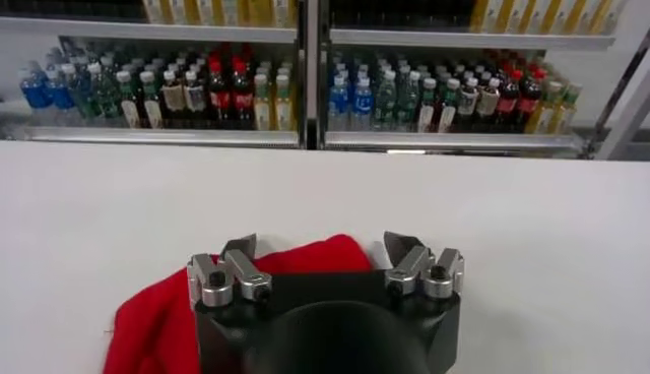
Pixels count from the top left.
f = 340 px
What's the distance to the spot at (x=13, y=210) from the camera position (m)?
The estimated depth of the spot at (x=13, y=210) from the camera is 0.248 m.
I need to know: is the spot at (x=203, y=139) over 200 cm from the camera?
No
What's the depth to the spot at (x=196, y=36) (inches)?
The camera sees the spot at (x=196, y=36) at a depth of 37.8 in.
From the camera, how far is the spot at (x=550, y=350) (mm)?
Measured from the camera, the spot at (x=550, y=350) is 183 mm away.
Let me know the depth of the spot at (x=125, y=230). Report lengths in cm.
The spot at (x=125, y=230) sits 23.8 cm from the camera.
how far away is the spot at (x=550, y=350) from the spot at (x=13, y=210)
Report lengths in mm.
The distance separating the spot at (x=13, y=210) and the spot at (x=550, y=350) is roughly 369 mm.
